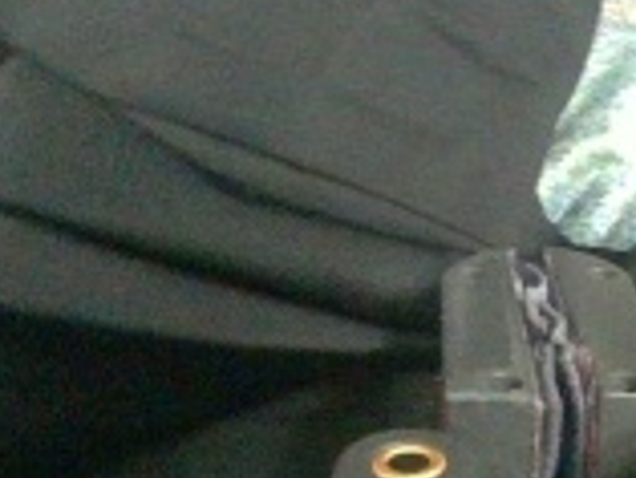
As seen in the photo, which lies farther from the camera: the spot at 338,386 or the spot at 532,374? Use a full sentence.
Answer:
Of the spot at 338,386 and the spot at 532,374, the more remote from the camera is the spot at 338,386.
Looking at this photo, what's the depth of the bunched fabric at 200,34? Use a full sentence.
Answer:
The bunched fabric at 200,34 is at a depth of 15.5 centimeters.
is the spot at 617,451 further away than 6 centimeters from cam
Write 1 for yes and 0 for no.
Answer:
1
